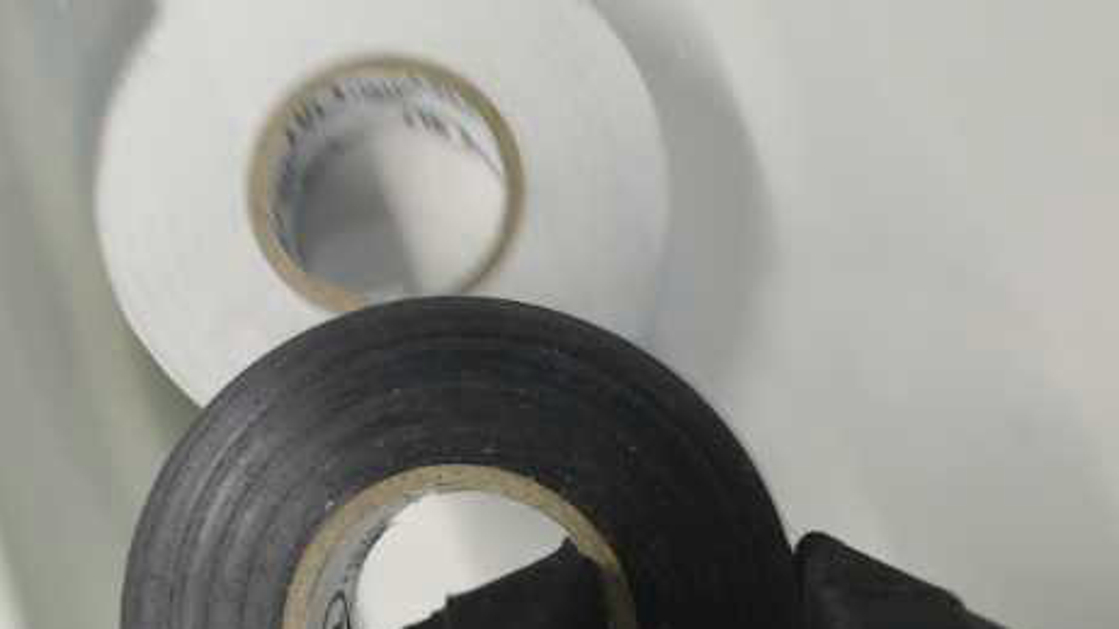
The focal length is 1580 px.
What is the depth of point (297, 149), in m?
0.217
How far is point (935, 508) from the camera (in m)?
0.234
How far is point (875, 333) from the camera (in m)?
0.236
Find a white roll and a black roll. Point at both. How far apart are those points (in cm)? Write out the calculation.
White roll: at (331, 42), depth ≈ 21.4 cm
Black roll: at (389, 389), depth ≈ 16.0 cm
Difference in the image plane ≈ 5.5 cm
Depth difference = 21.4 - 16.0 = 5.4 cm
Total distance = sqrt(difference in the image plane^2 + depth difference^2) = sqrt(5.5^2 + 5.4^2) = 7.7 cm
